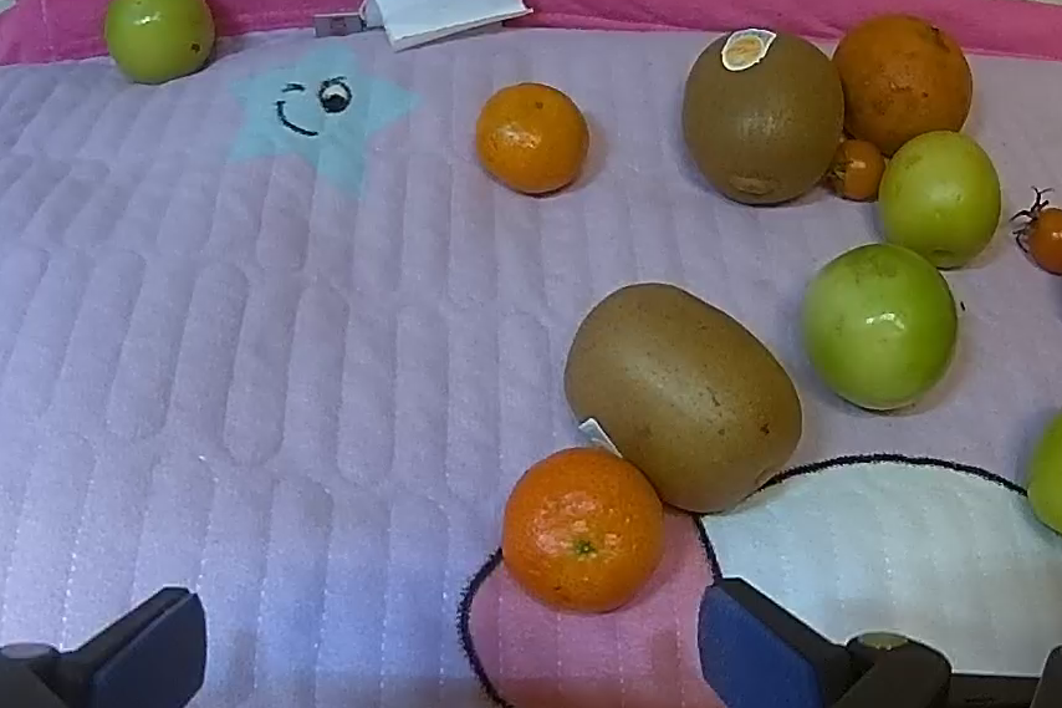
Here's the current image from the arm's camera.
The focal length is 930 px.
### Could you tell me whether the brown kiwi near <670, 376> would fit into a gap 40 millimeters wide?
No

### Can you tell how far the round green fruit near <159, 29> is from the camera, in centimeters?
34.8 centimeters

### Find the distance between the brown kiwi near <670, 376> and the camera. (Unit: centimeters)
23.4 centimeters

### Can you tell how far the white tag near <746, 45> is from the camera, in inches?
11.9 inches

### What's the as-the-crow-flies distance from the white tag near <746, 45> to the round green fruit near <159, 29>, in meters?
0.228 meters

